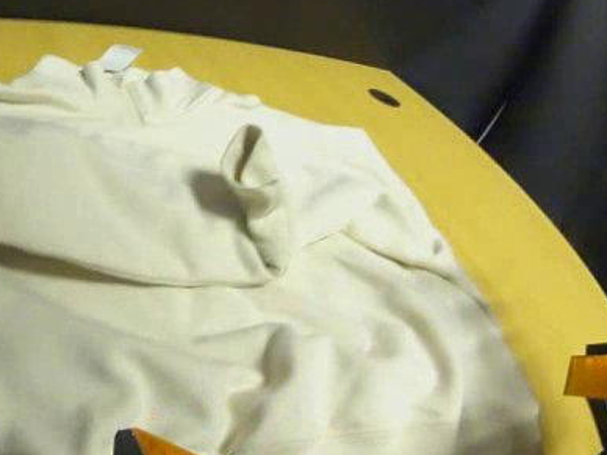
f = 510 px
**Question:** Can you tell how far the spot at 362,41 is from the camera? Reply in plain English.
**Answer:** Approximately 80.2 cm.

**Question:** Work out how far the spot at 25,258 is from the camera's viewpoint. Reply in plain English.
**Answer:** Roughly 23.7 cm.

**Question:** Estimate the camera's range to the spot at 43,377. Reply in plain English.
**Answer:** About 19.1 cm from the camera.

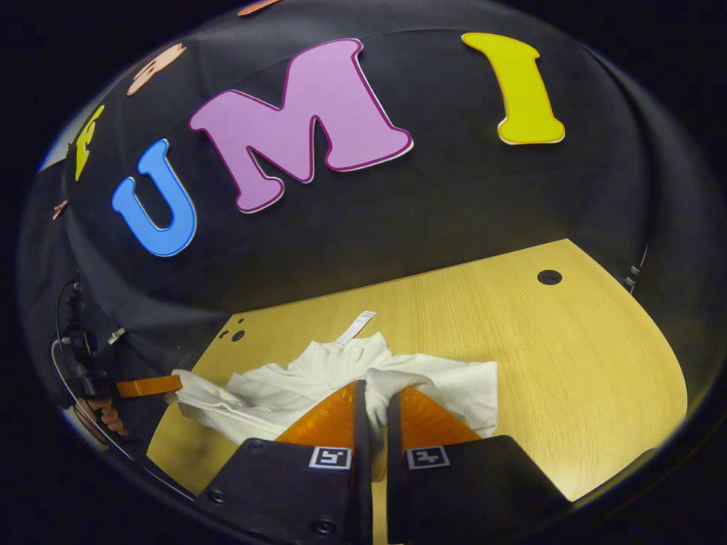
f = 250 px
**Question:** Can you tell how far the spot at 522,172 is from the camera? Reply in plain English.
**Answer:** Approximately 37.9 cm.

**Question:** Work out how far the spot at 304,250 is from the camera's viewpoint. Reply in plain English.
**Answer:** Roughly 53.5 cm.

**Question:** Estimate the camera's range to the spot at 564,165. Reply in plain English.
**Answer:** About 34.6 cm from the camera.

